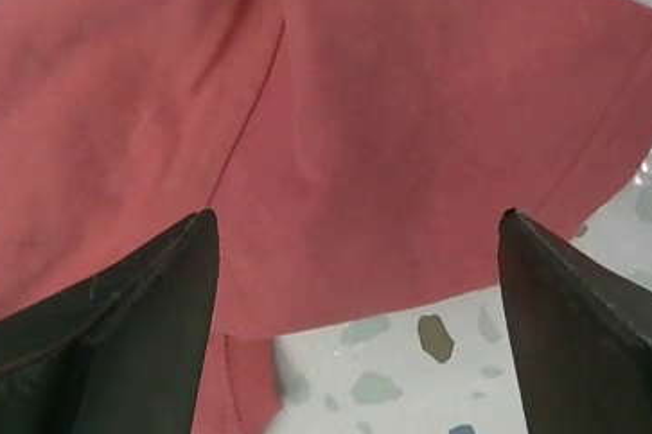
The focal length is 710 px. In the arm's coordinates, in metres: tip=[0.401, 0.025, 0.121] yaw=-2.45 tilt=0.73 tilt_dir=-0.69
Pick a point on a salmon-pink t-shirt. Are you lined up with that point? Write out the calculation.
Salmon-pink t-shirt: at (282, 36)
Going straight down, the gripper lands at: (407, 151)
Offset right in the picture ~ -0.044 m
Offset up in the picture ~ 0.039 m
Picture right, in the arm's axes = (cos(yaw), sin(yaw)) = (cos(-2.45), sin(-2.45)) = (-0.770, -0.638)
Picture up, in the arm's axes = (-sin(yaw), cos(yaw)) = (0.638, -0.770)
Move = offset right * picture right + offset up * picture up = -0.044 * (-0.770, -0.638) + 0.039 * (0.638, -0.770) = (0.059, -0.002) m
Goal = tip + move = (0.401, 0.025) + (0.059, -0.002) = (0.460, 0.023) m
Distance to move = sqrt(0.059**2 + (-0.002)**2) = 0.059 m
Lined up (within 0.02 m)? 0.059 >= 0.02, so no
